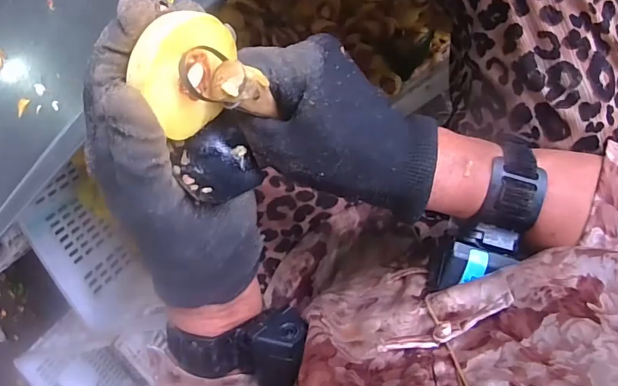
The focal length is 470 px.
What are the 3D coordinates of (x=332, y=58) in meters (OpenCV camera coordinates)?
(0.013, -0.068, 0.234)

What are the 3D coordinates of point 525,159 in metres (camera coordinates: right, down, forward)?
(0.126, -0.016, 0.246)

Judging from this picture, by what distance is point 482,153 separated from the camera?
25.2 centimetres

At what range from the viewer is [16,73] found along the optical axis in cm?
41.0

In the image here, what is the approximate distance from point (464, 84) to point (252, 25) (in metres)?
0.31

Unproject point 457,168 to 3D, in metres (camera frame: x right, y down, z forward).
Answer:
(0.082, -0.012, 0.246)

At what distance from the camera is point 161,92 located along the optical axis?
8.17 inches

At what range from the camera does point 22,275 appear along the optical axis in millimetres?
1254

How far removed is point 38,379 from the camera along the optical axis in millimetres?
1037

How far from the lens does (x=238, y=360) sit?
292 millimetres

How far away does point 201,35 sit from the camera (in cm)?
21.5

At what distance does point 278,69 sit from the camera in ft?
0.76

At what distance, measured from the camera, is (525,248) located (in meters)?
0.26
